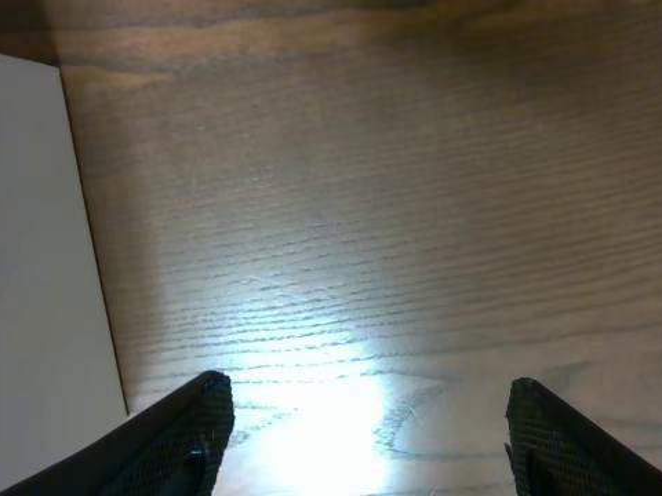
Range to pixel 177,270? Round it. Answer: Around 24 cm.
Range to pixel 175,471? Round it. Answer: Around 8 cm.
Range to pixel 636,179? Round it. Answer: Around 21 cm.
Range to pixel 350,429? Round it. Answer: Around 25 cm.
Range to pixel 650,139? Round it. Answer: Around 21 cm.
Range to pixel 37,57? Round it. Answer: Around 22 cm.
